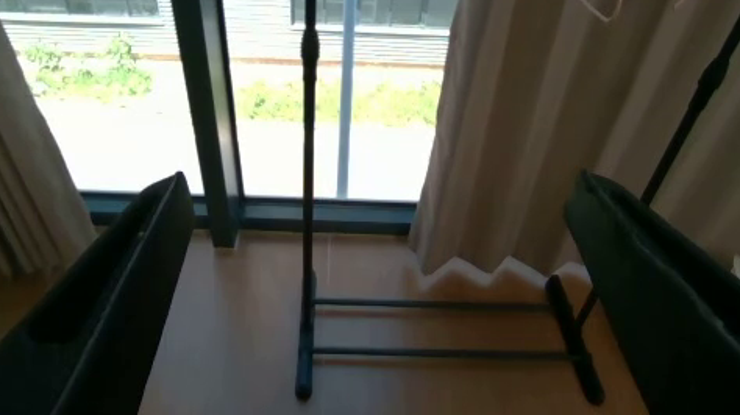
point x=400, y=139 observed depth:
1.59 meters
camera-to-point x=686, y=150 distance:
1.31 meters
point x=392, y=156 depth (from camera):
1.63 meters
